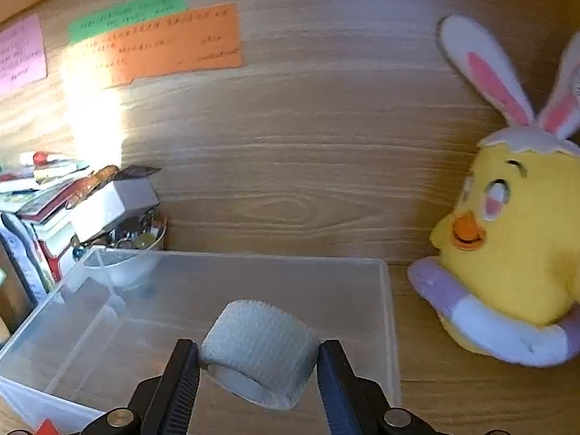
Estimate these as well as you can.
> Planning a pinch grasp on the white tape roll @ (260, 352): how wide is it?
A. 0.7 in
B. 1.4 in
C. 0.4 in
B. 1.4 in
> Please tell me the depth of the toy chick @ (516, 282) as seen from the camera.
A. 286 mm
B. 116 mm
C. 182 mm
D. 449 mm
C. 182 mm
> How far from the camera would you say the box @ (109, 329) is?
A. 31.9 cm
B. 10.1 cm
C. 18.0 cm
A. 31.9 cm
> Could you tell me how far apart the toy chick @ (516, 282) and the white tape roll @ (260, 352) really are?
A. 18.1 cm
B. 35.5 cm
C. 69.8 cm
A. 18.1 cm
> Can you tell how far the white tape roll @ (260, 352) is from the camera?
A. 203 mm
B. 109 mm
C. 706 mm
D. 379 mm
B. 109 mm
